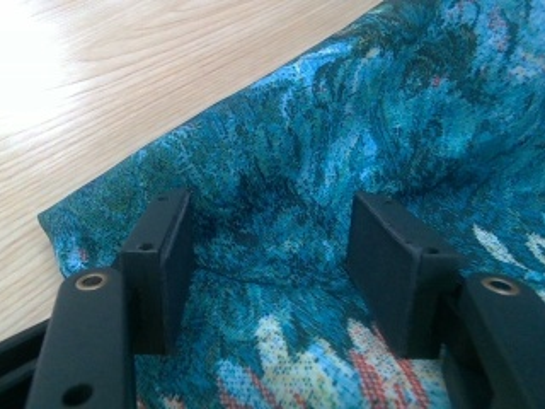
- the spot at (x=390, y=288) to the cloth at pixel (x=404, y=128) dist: 6 centimetres
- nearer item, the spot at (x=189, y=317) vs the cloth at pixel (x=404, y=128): the spot at (x=189, y=317)
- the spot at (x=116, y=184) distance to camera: 9 centimetres
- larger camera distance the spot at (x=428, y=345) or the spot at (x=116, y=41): the spot at (x=116, y=41)
